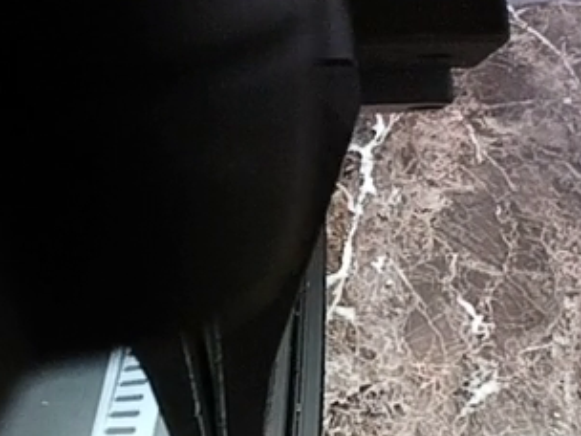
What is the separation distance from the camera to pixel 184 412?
10.1 cm

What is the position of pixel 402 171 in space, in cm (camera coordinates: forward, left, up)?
(45.2, -7.8, 3.3)

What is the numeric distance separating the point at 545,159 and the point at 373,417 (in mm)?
227

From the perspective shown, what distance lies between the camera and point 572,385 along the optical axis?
0.986 feet

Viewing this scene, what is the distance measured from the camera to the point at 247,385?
100mm

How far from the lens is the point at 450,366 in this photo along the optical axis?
325 mm

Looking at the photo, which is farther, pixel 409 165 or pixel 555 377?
pixel 409 165

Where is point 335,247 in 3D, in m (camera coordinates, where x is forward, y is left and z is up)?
(0.409, -0.028, -0.018)

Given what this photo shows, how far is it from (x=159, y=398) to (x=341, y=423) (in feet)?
0.75

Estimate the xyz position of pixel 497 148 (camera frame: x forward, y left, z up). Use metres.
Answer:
(0.450, -0.147, 0.050)

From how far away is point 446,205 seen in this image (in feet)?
1.36

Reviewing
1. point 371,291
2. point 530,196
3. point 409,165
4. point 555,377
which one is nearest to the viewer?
point 555,377

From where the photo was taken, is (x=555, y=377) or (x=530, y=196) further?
(x=530, y=196)

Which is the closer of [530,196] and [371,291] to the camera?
[371,291]

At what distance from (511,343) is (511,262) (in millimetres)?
58

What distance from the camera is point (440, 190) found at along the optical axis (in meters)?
0.43

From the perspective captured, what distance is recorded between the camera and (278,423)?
12.64 inches

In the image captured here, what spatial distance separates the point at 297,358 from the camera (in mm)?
351

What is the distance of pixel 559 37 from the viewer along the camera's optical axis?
55.1 centimetres

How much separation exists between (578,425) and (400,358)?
0.10 meters

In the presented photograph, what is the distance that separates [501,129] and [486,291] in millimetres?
158

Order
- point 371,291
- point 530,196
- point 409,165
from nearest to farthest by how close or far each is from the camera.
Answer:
1. point 371,291
2. point 530,196
3. point 409,165

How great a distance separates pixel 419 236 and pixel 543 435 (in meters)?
0.15
